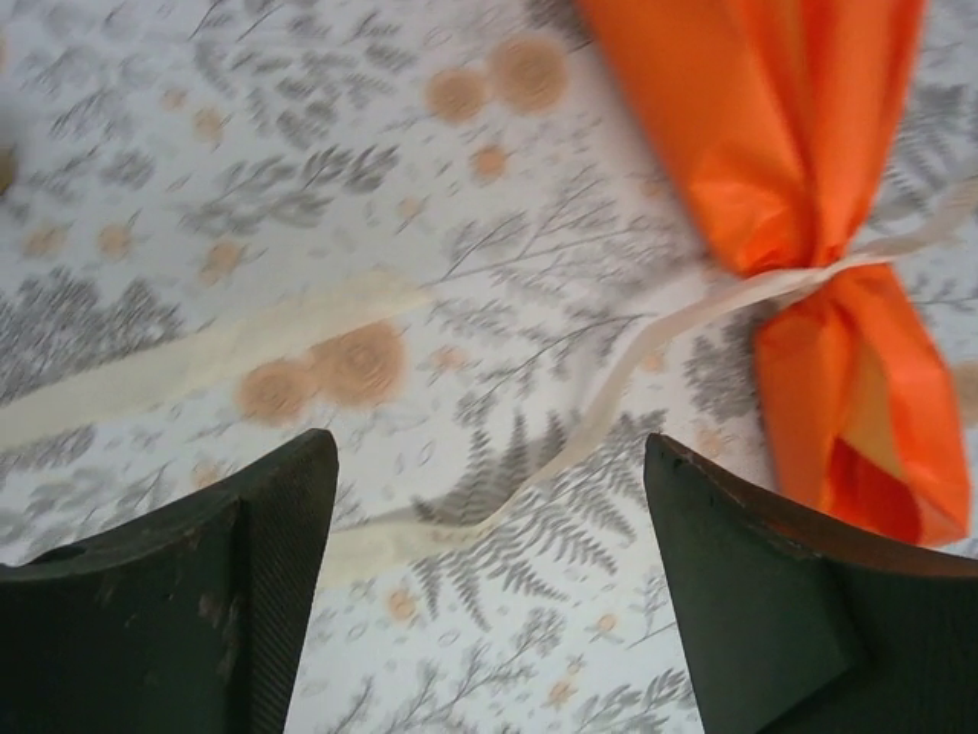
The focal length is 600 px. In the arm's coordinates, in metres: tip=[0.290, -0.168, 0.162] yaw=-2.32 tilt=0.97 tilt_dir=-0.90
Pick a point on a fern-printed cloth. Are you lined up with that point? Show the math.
Fern-printed cloth: pixel (231, 184)
Going straight down, the gripper lands at: (423, 432)
Error right in the picture ≈ -0.093 m
Error up in the picture ≈ 0.117 m
Picture right, in the arm's axes = (cos(yaw), sin(yaw)) = (cos(-2.32), sin(-2.32)) = (-0.681, -0.732)
Picture up, in the arm's axes = (-sin(yaw), cos(yaw)) = (0.732, -0.681)
Move = error right × picture right + error up × picture up = -0.093 × (-0.681, -0.732) + 0.117 × (0.732, -0.681) = (0.149, -0.012) m
Target = tip + move = (0.290, -0.168) + (0.149, -0.012) = (0.439, -0.180) m
Length of the move = √(0.149² + (-0.012)²) = 0.149 m
Lined up (within 0.02 m)? 0.149 ≥ 0.02, so no
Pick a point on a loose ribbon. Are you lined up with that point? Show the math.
Loose ribbon: pixel (642, 344)
Going straight down, the gripper lands at: (423, 432)
Error right in the picture ≈ 0.116 m
Error up in the picture ≈ 0.047 m
Picture right, in the arm's axes = (cos(yaw), sin(yaw)) = (cos(-2.32), sin(-2.32)) = (-0.681, -0.732)
Picture up, in the arm's axes = (-sin(yaw), cos(yaw)) = (0.732, -0.681)
Move = error right × picture right + error up × picture up = 0.116 × (-0.681, -0.732) + 0.047 × (0.732, -0.681) = (-0.045, -0.117) m
Target = tip + move = (0.290, -0.168) + (-0.045, -0.117) = (0.245, -0.285) m
Length of the move = √((-0.045)² + (-0.117)²) = 0.125 m
Lined up (within 0.02 m)? 0.125 ≥ 0.02, so no
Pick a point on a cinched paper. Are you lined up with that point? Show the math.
Cinched paper: pixel (780, 152)
Going straight down, the gripper lands at: (423, 432)
Error right in the picture ≈ 0.149 m
Error up in the picture ≈ 0.125 m
Picture right, in the arm's axes = (cos(yaw), sin(yaw)) = (cos(-2.32), sin(-2.32)) = (-0.681, -0.732)
Picture up, in the arm's axes = (-sin(yaw), cos(yaw)) = (0.732, -0.681)
Move = error right × picture right + error up × picture up = 0.149 × (-0.681, -0.732) + 0.125 × (0.732, -0.681) = (-0.010, -0.194) m
Target = tip + move = (0.290, -0.168) + (-0.010, -0.194) = (0.280, -0.362) m
Length of the move = √((-0.010)² + (-0.194)²) = 0.194 m
Lined up (within 0.02 m)? 0.194 ≥ 0.02, so no
